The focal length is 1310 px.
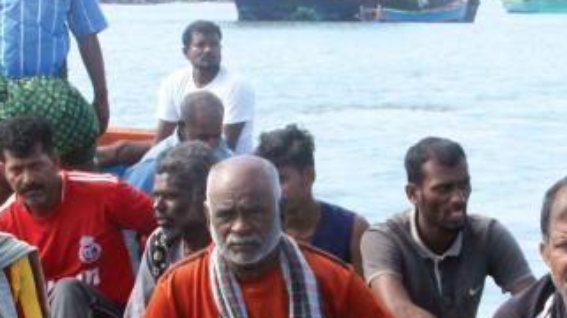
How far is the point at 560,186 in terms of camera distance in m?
2.74

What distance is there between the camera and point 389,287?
4.24 meters

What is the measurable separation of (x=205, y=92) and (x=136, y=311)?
219 centimetres

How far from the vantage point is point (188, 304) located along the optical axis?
3.50m

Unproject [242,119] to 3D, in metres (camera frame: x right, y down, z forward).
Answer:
(-0.22, -0.21, 7.12)

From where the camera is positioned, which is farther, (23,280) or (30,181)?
(30,181)

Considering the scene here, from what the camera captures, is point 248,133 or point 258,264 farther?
point 248,133

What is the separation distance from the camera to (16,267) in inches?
138

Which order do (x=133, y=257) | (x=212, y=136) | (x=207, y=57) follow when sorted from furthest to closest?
(x=207, y=57) > (x=212, y=136) > (x=133, y=257)

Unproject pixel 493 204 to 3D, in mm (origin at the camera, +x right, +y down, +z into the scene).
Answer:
(2577, 553, 16064)

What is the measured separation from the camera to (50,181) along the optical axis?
4.52 metres

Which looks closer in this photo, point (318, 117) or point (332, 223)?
point (332, 223)

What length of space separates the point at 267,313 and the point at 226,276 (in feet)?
0.48

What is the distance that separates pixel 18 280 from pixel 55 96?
210cm

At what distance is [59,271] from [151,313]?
1150 mm

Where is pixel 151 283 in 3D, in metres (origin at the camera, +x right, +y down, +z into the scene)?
(-0.42, 0.39, 4.10)

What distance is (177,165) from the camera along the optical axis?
13.5 ft

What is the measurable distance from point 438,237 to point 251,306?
42.0 inches

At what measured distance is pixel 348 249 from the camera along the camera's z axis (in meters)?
4.72

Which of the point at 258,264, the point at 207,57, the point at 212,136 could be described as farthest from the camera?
the point at 207,57

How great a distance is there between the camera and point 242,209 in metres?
3.39

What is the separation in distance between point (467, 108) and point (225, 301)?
23.3 m

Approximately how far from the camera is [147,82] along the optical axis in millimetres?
30515
